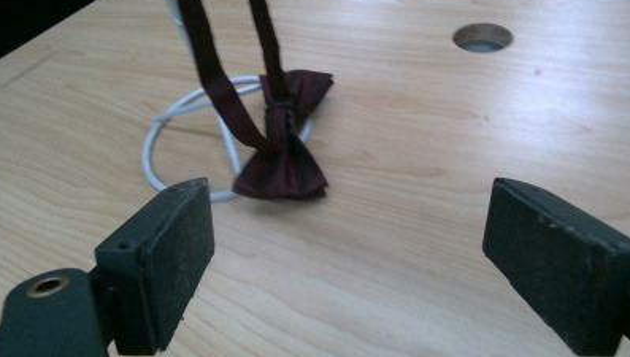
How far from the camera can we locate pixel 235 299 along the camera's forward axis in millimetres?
188

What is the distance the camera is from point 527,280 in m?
0.081

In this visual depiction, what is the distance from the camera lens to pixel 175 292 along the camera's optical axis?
7.6 centimetres

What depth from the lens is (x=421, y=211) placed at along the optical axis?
20.0 centimetres

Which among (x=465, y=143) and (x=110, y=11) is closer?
(x=465, y=143)

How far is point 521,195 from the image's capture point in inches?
3.27

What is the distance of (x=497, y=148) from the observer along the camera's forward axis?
0.717 feet

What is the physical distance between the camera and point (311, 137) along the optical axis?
0.833ft

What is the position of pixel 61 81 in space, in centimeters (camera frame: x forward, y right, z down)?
(38.4, -28.1, -10.7)

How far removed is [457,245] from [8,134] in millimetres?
408

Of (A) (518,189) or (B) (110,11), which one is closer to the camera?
(A) (518,189)

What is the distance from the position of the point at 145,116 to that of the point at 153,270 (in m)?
0.278

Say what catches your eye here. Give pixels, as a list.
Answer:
- dark red bow tie (283,151)

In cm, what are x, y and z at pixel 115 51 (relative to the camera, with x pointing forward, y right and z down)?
(40.7, -23.4, -14.9)

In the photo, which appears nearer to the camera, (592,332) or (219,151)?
(592,332)

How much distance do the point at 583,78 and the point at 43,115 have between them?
1.555 feet

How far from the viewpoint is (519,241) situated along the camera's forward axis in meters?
0.083

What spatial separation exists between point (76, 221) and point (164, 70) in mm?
180
